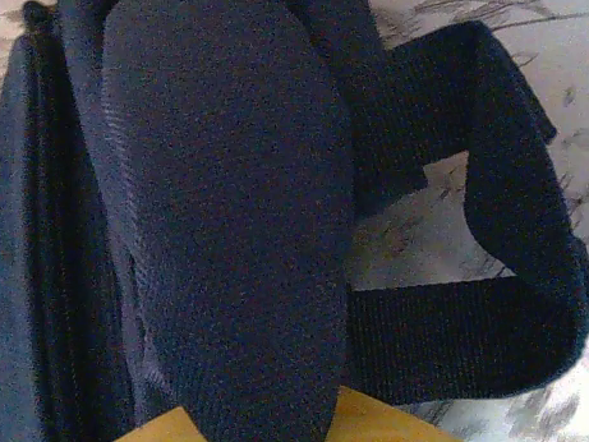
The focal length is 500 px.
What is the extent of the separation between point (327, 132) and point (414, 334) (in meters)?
0.054

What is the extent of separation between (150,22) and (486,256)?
0.091 metres

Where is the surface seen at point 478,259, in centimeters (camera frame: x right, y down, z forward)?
(4.5, 1.0, 12.4)

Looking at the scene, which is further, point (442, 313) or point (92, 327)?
point (92, 327)

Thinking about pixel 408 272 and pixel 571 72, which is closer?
pixel 571 72

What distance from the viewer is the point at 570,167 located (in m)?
0.108

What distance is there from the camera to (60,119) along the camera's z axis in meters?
0.143

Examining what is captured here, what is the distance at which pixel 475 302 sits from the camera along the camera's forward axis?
0.112 m

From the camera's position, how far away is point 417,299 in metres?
0.115

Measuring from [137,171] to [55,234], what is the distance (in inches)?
2.98

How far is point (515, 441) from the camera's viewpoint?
12.1 cm

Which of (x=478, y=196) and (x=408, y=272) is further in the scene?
(x=408, y=272)

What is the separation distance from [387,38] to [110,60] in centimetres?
8.7

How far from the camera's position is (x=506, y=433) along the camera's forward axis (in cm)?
12.2

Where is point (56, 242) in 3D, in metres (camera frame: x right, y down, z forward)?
(-0.066, 0.006, 0.135)

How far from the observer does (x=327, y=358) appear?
73 millimetres

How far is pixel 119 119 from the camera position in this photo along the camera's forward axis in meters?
0.077
